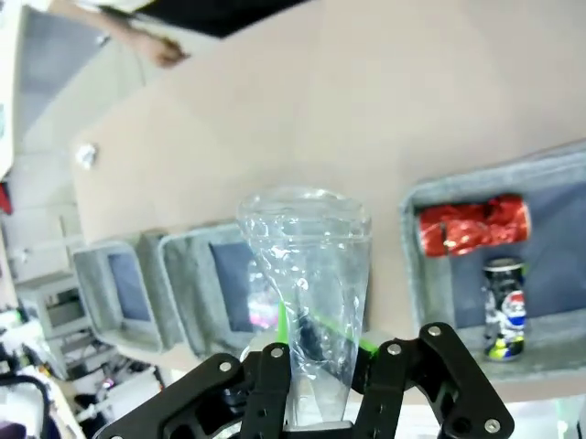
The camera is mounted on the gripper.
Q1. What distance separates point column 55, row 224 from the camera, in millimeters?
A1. 2528 millimeters

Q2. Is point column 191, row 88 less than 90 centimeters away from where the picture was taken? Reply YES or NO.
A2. YES

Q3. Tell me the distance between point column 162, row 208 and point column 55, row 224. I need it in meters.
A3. 2.697 meters

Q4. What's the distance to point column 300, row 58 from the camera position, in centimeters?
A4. 41.8 centimeters

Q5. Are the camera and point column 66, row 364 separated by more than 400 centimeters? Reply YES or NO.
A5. NO

